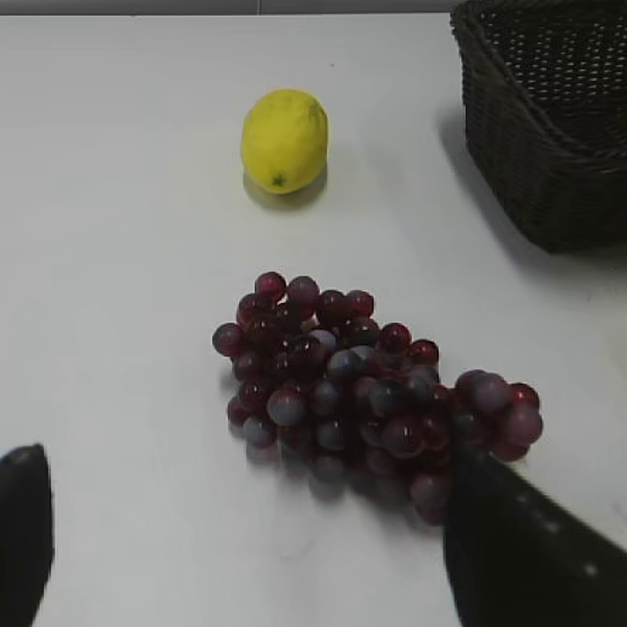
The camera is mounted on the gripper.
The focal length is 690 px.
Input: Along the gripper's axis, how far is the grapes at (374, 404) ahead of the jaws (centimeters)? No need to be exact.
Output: 19 cm
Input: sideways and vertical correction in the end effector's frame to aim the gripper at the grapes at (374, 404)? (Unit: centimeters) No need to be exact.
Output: 6 cm to the right; 8 cm down
